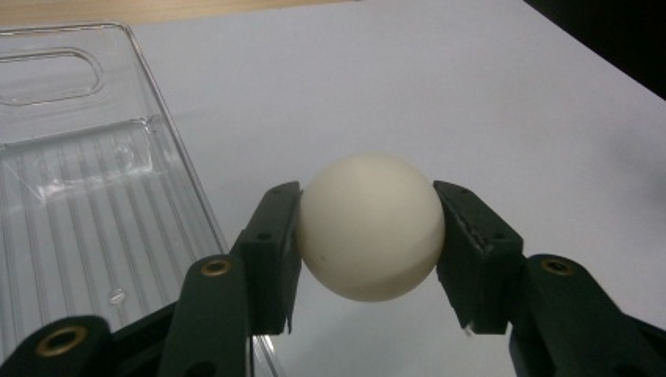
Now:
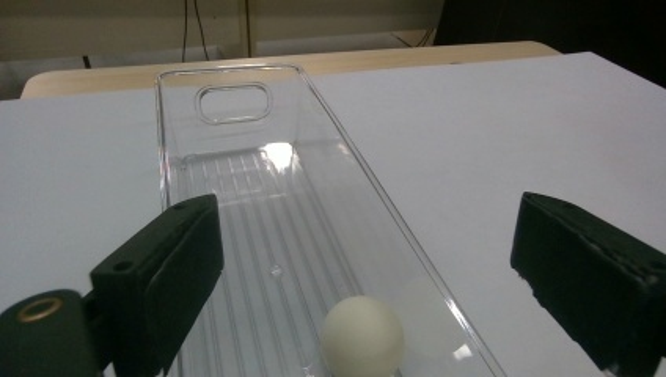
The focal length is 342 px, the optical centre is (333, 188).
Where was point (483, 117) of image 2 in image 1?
[380, 68]
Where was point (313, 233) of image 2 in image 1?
[167, 234]
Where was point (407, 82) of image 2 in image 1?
[299, 26]
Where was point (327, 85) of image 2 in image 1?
[200, 33]
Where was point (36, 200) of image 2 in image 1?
out of view
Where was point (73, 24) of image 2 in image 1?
out of view
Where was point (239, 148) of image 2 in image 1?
[75, 128]
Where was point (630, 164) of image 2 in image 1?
[519, 117]
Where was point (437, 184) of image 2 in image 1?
[320, 157]
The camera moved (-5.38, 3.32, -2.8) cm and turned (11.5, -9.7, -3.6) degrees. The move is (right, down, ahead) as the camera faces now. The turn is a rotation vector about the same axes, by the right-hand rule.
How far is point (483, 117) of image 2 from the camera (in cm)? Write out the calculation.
In image 1: (380, 68)
Lens distortion: small
Without the rotation = (380, 68) rotated by (-11.5, 9.7, 3.6) degrees = (443, 143)
Disparity in x = 443 - 483 = -40 px
Pixels from centre = 443 - 333 = 110 px
Depth = (focal length * move right - pixels from centre * move ahead) / disparity = (342 * (-5.38) - 110 * (-2.8)) / (-40) = (-1839.96 - (-308)) / (-40) = -1531.96 / (-40) = 38.3 cm
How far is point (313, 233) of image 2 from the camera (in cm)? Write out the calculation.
In image 1: (167, 234)
Lens distortion: small
Without the rotation = (167, 234) rotated by (-11.5, 9.7, 3.6) degrees = (224, 293)
Disparity in x = 224 - 313 = -89 px
Pixels from centre = 224 - 333 = -109 px
Depth = (focal length * move right - pixels from centre * move ahead) / disparity = (342 * (-5.38) - (-109) * (-2.8)) / (-89) = (-1839.96 - 305.2) / (-89) = -2145.16 / (-89) = 24.1 cm
